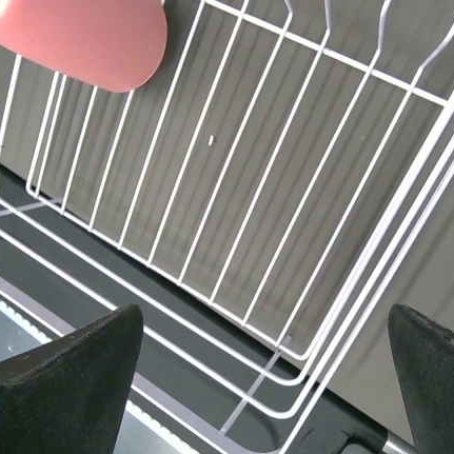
How far are the pincers' tips from the pink tumbler at <104, 42> (centimeters)? Digits only. 19.8
